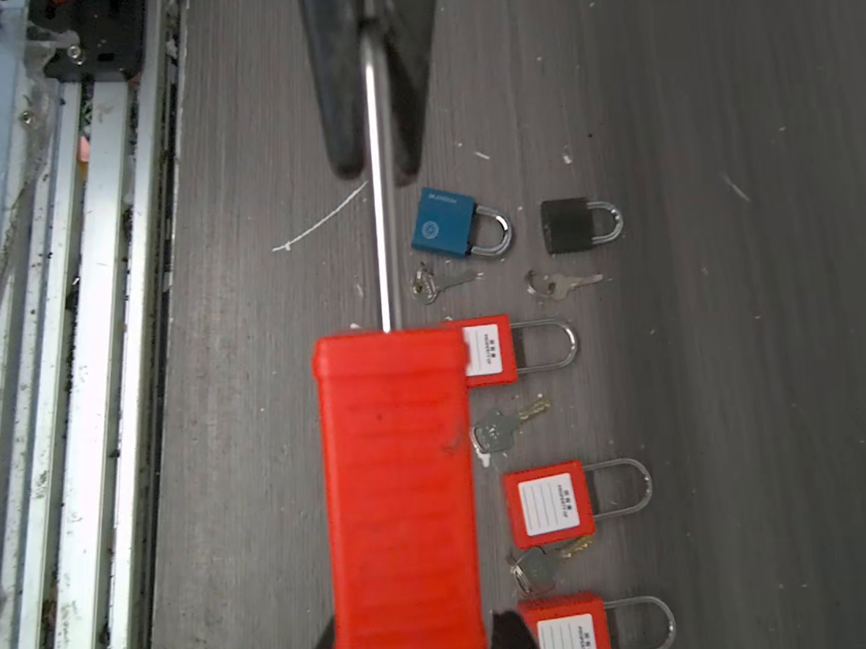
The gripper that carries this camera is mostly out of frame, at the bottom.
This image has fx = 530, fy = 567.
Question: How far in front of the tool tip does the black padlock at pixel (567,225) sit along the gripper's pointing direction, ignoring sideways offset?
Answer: It's 270 millimeters.

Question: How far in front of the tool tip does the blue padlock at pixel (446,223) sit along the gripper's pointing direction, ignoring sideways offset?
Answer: It's 264 millimeters.

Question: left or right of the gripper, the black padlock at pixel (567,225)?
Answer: Looks like right.

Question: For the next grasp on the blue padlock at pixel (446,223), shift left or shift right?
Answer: That's right.

